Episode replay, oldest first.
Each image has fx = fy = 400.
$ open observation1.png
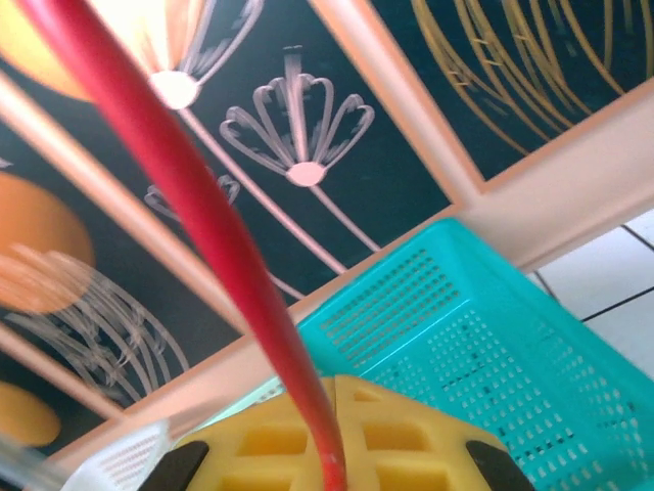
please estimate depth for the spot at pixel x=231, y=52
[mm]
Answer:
About 413 millimeters
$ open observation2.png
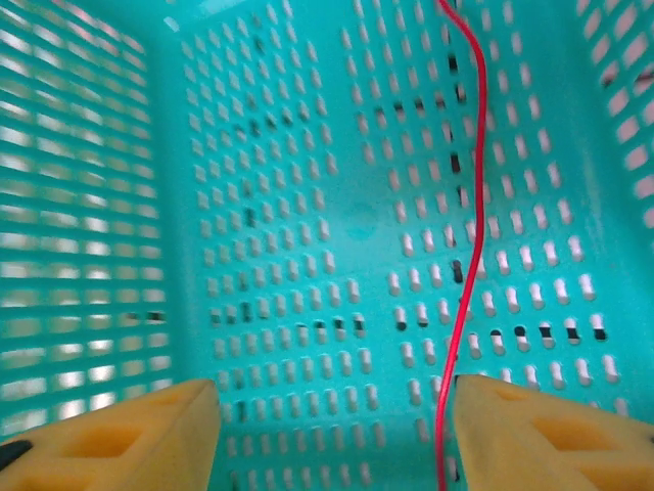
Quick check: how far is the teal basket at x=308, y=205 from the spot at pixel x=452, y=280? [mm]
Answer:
About 74 millimeters
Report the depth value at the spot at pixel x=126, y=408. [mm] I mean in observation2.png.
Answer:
About 76 millimeters
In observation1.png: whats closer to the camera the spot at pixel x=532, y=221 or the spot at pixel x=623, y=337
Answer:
The spot at pixel x=623, y=337
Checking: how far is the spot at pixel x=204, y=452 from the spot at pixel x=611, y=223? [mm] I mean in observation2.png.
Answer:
About 155 millimeters
